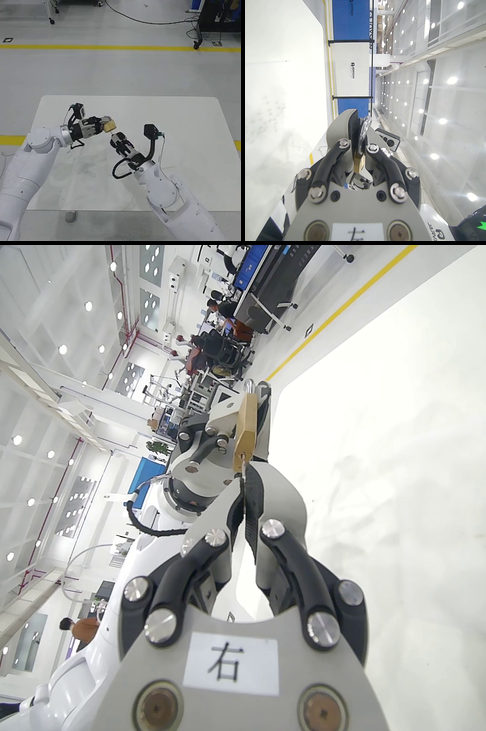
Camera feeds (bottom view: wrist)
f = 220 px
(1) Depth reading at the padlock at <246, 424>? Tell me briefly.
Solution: Estimated at 0.13 m.
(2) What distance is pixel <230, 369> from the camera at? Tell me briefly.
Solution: Close to 4.19 m.
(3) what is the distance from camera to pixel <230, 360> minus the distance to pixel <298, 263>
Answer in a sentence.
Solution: Pixel <230, 360> sits 1.92 m further back.
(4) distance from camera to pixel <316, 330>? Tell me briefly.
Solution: Roughly 2.07 m from the viewpoint.
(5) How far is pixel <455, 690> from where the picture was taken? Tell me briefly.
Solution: Roughly 0.17 m from the viewpoint.
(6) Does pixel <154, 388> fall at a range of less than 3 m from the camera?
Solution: no
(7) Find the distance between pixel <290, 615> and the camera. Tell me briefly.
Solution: 0.07 m, roughly.
